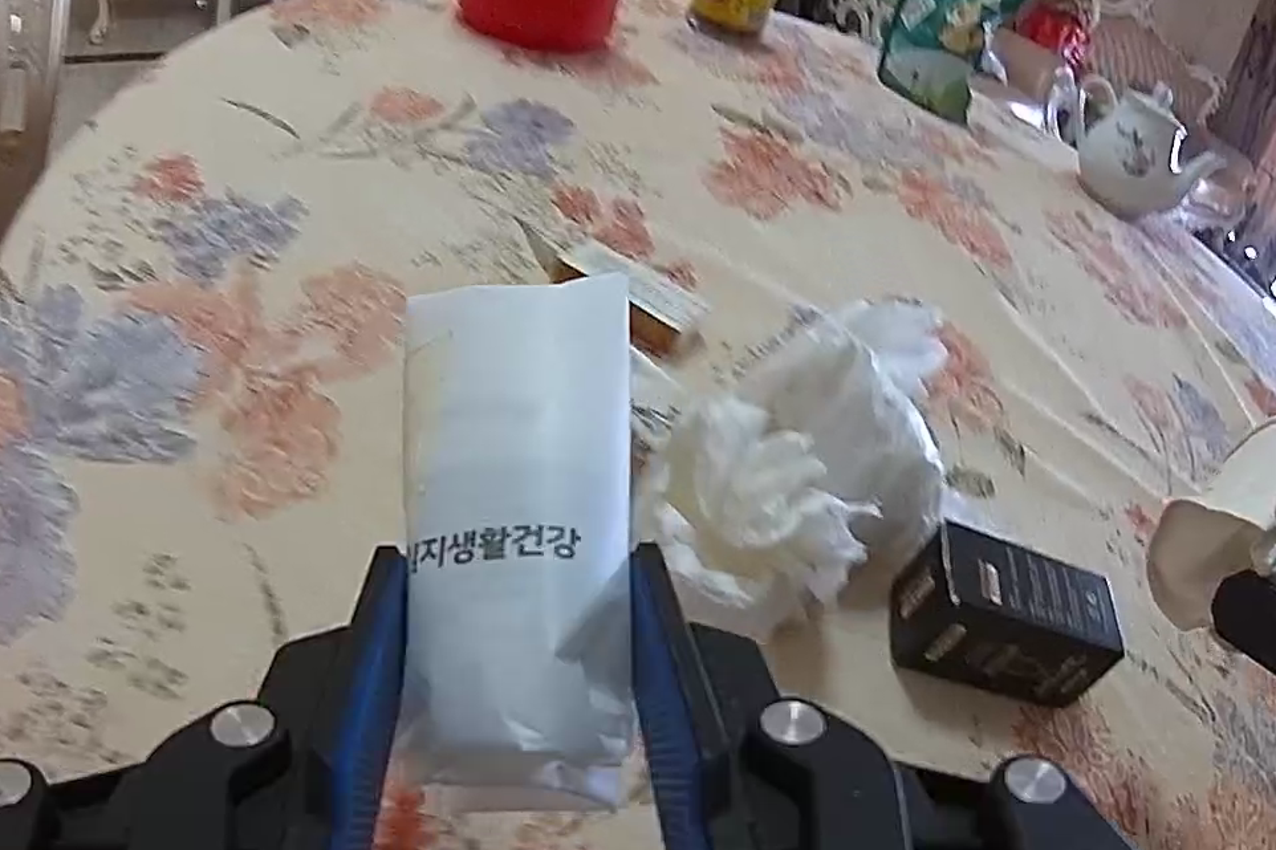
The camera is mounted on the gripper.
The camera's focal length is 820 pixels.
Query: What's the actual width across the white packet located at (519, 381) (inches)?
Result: 1.3 inches
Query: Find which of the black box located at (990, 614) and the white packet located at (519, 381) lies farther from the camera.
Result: The black box
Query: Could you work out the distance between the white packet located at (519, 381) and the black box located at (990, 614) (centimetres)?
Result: 19.8 centimetres
